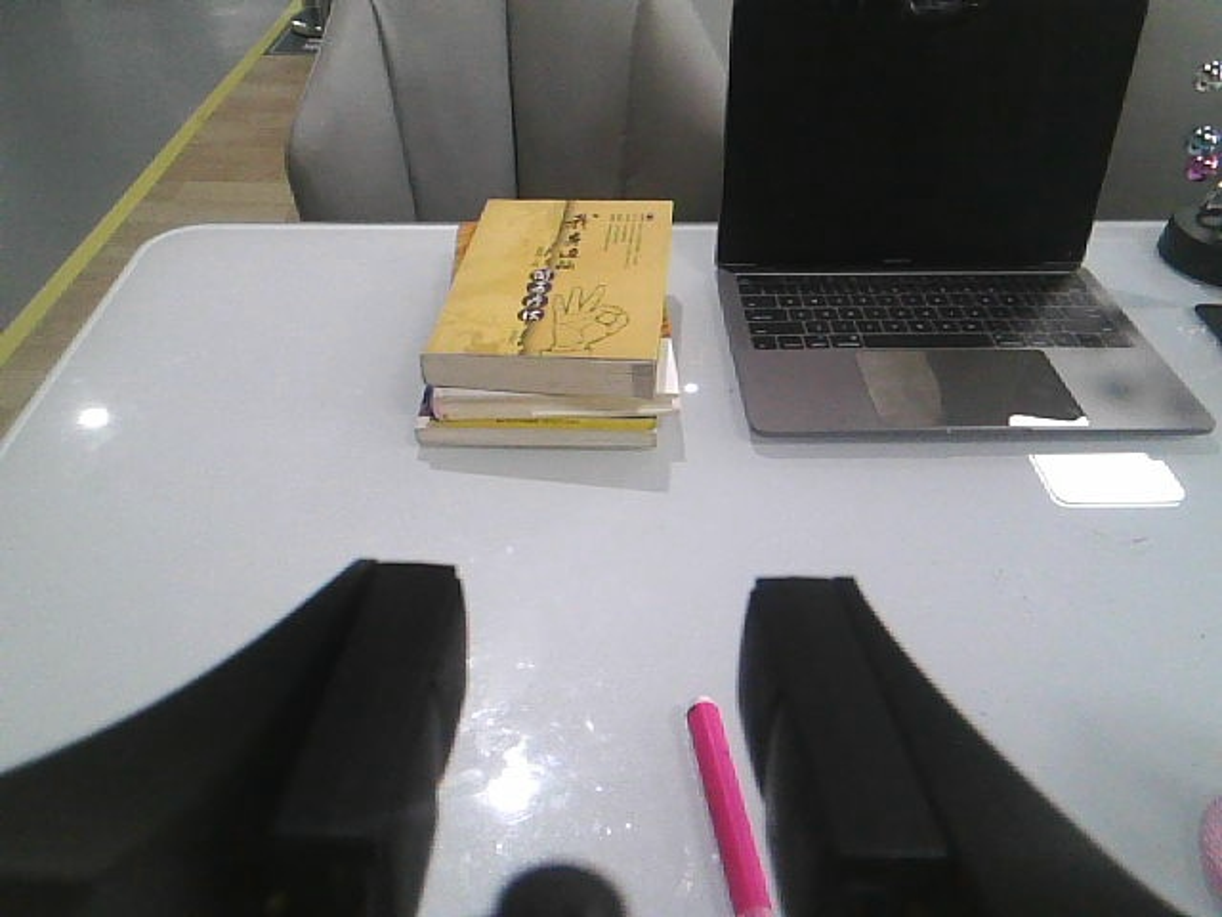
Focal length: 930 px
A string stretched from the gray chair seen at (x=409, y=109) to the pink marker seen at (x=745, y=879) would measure 868 mm.
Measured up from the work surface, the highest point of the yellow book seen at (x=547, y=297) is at 69 mm.
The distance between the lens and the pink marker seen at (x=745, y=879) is 375 mm.
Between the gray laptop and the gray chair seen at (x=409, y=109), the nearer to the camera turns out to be the gray laptop.
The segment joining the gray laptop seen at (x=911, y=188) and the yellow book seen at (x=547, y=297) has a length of 319 mm.
